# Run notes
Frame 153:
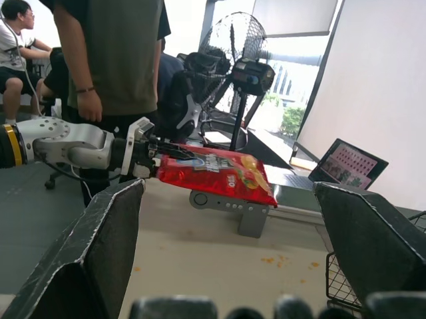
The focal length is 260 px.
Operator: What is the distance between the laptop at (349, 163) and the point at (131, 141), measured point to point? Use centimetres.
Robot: about 89.2 cm
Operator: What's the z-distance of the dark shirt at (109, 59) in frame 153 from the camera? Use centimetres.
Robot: about 92.4 cm
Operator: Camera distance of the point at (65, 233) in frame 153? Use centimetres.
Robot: about 6.5 cm
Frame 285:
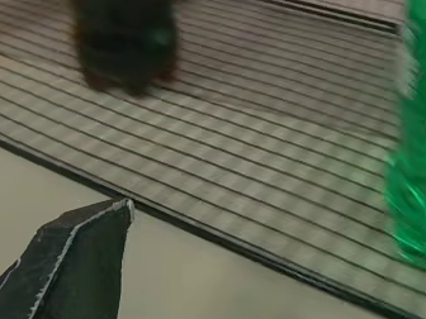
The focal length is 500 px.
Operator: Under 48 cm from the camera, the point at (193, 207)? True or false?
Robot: true
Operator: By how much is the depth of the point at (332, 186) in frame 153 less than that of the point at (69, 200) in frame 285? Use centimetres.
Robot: 14.0 cm
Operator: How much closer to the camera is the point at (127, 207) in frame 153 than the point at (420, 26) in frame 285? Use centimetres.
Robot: 6.2 cm
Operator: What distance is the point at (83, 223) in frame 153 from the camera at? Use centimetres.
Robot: about 6.7 cm
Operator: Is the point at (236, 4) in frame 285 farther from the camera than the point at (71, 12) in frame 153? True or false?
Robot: false
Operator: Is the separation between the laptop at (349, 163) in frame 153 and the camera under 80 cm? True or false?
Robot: false
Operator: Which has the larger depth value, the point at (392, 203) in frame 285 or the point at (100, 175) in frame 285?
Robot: the point at (100, 175) in frame 285
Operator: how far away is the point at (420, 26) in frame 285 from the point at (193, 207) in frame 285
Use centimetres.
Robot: about 12.2 cm
